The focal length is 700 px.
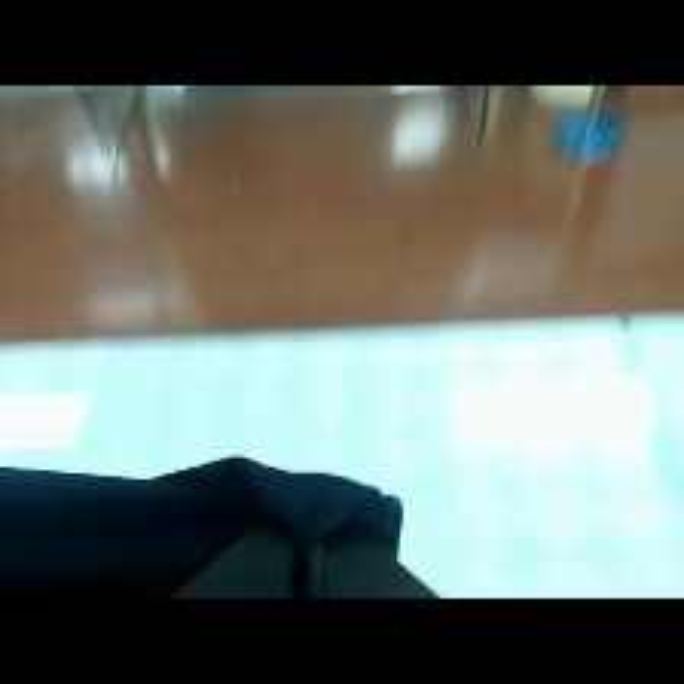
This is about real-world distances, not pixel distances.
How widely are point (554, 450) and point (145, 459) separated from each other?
45.7 centimetres

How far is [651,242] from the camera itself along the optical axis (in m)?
0.907

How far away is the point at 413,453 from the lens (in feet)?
2.545

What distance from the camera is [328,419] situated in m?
0.815

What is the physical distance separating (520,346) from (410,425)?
183 millimetres

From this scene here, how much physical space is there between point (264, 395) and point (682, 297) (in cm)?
53.2

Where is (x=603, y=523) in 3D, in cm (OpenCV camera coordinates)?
(30.7, 14.4, 70.3)

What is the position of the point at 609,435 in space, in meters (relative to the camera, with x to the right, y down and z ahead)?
(0.343, 0.061, 0.770)

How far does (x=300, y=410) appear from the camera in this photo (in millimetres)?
827

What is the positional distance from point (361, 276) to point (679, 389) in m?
0.401

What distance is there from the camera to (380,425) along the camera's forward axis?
803 mm

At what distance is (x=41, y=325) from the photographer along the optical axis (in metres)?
0.950

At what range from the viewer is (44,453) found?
32.37 inches

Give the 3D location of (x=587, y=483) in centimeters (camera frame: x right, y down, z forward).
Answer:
(30.4, 10.9, 73.4)

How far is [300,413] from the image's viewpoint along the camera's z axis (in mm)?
825

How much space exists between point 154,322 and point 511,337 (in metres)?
0.463

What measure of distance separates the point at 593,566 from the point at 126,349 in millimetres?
605

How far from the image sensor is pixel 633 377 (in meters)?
0.819
